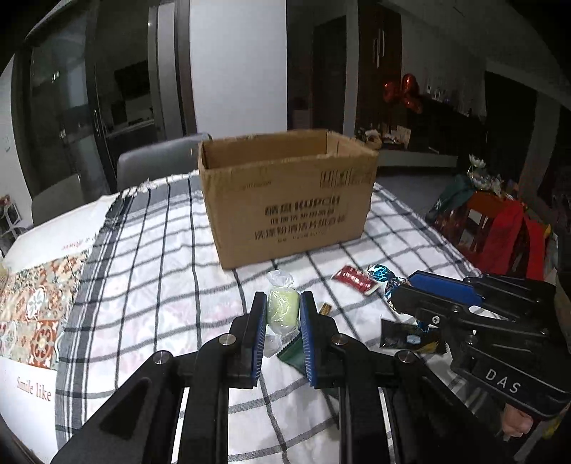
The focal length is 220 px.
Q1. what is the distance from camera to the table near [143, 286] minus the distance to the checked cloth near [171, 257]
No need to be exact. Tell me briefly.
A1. My estimate is -47 mm.

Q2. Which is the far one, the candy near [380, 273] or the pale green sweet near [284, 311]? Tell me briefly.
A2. The candy, by depth.

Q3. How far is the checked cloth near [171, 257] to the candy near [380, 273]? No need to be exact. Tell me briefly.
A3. Roughly 309 mm.

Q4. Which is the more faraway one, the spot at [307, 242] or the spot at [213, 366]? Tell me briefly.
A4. The farther one is the spot at [307, 242].

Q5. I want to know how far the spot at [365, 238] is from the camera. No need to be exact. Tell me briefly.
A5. 357 mm.

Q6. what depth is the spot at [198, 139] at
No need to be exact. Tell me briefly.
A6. 629 mm or so.

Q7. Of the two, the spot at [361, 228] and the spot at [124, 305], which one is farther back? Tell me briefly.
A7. The spot at [361, 228], I'd say.

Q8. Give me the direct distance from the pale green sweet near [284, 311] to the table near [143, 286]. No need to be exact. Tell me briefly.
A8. I get 270 mm.

